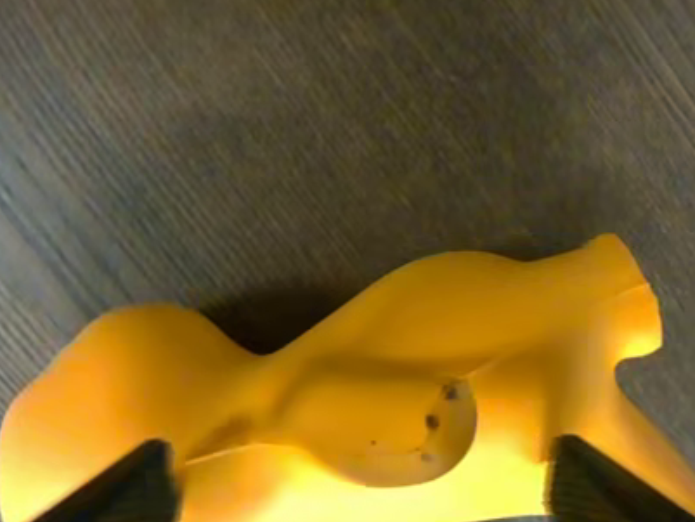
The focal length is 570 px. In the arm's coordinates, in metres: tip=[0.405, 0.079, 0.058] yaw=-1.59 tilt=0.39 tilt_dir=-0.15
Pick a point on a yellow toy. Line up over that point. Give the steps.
Yellow toy: at (356, 439)
Spot straight below the gripper: (361, 467)
Offset right in the image: about -0.001 m
Offset up in the image: about 0.006 m
Image right, in the arm's axes = (cos(yaw), sin(yaw)) = (cos(-1.59), sin(-1.59)) = (-0.019, -1.000)
Image up, in the arm's axes = (-sin(yaw), cos(yaw)) = (1.000, -0.019)
Move = offset right * image right + offset up * image up = -0.001 * (-0.019, -1.000) + 0.006 * (1.000, -0.019) = (0.006, 0.001) m
Goal = tip + move = (0.405, 0.079) + (0.006, 0.001) = (0.411, 0.080) m
Length of the move = sqrt(0.006^2 + 0.001^2) = 0.006 m
Already lined up (within 0.02 m)? 0.006 < 0.02, so yes
